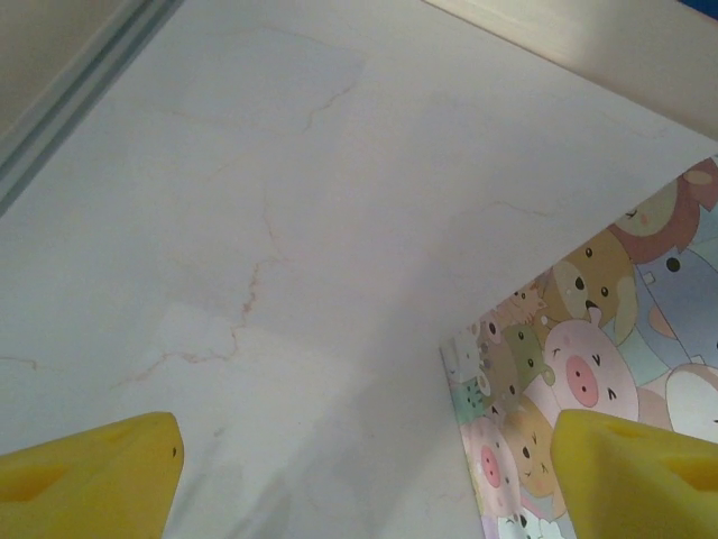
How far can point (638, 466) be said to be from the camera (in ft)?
0.218

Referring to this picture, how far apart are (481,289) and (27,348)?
37.4cm

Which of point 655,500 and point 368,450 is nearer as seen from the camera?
point 655,500

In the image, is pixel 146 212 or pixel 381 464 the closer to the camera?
pixel 381 464

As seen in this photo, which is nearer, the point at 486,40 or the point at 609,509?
the point at 609,509

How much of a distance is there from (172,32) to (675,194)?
1.589 feet

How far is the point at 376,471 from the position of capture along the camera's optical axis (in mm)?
333

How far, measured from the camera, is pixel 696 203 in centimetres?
16.9

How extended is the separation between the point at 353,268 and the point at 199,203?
0.486 feet

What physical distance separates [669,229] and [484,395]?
0.591 feet

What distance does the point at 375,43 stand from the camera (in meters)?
0.542

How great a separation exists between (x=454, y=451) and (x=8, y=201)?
0.407 m

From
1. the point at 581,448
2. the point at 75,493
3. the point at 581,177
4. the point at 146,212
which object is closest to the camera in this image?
the point at 75,493

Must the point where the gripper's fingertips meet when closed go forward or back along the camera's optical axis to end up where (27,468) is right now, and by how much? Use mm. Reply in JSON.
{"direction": "back", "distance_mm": 23}

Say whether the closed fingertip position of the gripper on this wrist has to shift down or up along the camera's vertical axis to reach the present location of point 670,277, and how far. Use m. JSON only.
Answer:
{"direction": "up", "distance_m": 0.031}

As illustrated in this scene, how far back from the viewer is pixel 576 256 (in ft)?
0.763

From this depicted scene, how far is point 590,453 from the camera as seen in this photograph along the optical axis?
3.14 inches

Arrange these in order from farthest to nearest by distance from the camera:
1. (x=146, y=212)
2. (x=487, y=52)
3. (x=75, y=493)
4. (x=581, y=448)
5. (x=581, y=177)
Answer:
1. (x=487, y=52)
2. (x=581, y=177)
3. (x=146, y=212)
4. (x=581, y=448)
5. (x=75, y=493)

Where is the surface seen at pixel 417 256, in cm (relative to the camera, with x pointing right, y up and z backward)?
(5.6, 1.2, -42.6)

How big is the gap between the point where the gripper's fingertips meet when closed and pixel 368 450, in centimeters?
26.6

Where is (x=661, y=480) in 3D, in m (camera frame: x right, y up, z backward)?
(0.043, -0.030, -0.063)

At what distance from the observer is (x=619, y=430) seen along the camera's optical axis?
0.080 m

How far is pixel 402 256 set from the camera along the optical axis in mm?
422

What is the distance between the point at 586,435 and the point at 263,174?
381mm

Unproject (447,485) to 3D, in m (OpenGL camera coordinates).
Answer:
(0.068, -0.169, -0.343)

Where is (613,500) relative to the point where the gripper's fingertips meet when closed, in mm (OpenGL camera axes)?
(41, -4, 21)

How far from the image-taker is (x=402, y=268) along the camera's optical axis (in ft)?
1.363
